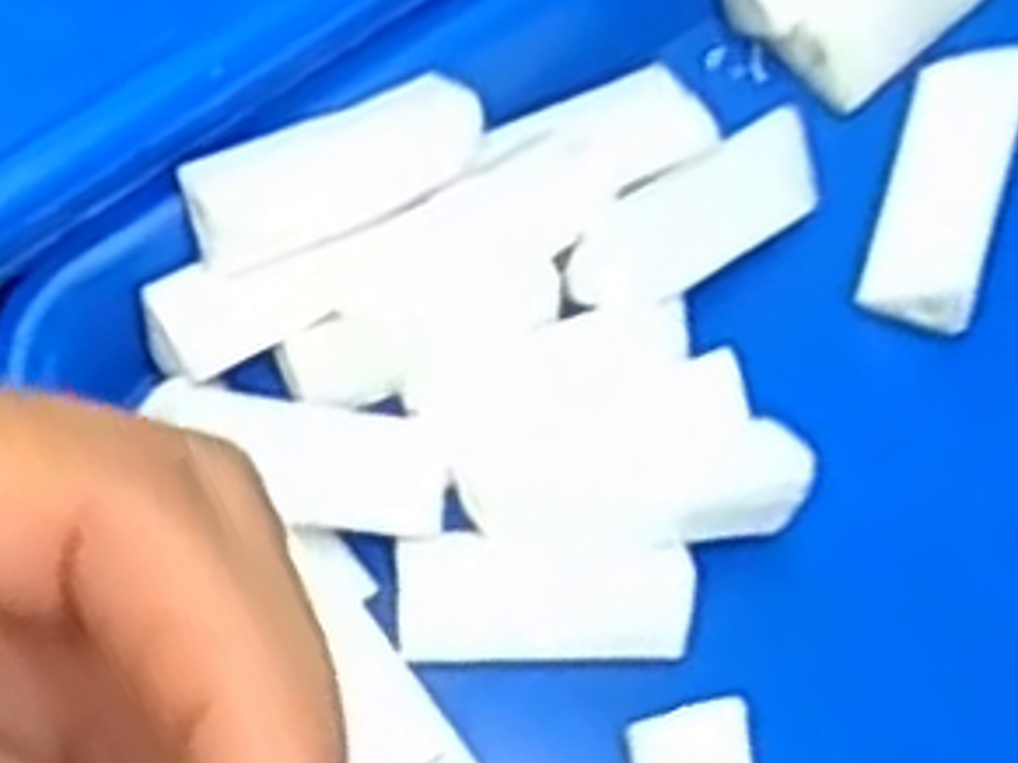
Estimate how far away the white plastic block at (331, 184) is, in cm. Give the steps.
Opposite edges: (191, 228), (485, 118)
True size ≈ 5.0 cm
Size in the image = √((485 − 191)² + (228 − 118)²) = 314 px
Focal length ≈ 2060 px
Depth = focal length × true size ÷ size in the image = 2060 × 5.0 ÷ 314 = 32.8 cm
